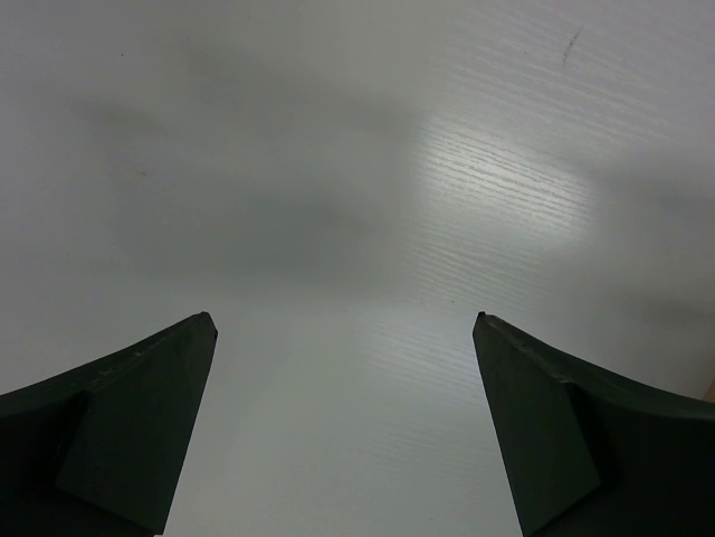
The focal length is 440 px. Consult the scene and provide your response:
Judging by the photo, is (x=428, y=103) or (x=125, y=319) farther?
(x=125, y=319)

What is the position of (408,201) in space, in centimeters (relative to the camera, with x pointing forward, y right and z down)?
(22.2, 2.4, -3.4)

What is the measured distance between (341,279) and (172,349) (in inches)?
4.98

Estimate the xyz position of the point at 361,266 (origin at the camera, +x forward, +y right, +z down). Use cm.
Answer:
(23.4, 0.0, -0.1)

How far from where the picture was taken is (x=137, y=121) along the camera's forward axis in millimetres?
207

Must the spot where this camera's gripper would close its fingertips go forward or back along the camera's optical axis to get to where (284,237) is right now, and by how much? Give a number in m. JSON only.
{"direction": "forward", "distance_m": 0.079}

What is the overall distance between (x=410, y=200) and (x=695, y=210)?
0.148m

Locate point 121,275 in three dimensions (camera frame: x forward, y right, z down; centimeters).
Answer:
(23.5, -13.0, 0.4)

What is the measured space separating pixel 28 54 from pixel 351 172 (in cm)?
15.6

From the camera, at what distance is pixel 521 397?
0.350ft

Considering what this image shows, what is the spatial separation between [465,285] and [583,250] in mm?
65

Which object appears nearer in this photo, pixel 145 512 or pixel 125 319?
pixel 145 512

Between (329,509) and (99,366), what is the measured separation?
246 mm

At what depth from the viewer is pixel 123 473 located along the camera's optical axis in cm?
9.3

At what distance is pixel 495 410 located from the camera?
0.127 metres

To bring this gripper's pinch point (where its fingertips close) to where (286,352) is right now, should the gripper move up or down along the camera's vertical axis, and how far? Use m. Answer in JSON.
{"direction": "down", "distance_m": 0.030}

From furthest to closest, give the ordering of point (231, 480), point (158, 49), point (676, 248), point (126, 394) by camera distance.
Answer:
point (231, 480), point (676, 248), point (158, 49), point (126, 394)

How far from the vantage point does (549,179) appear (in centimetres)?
21.8

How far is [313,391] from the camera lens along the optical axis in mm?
262

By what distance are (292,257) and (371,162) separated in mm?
64

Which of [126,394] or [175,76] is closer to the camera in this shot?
[126,394]

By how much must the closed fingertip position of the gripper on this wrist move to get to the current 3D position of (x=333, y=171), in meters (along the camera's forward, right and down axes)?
(0.067, -0.007, -0.067)

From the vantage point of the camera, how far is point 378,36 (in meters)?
0.195

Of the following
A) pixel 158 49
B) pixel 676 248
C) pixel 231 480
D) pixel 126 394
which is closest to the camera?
pixel 126 394

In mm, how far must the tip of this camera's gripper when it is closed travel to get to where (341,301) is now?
92

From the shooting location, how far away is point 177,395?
11.9 cm

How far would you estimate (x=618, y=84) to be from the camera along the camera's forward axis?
20.2cm
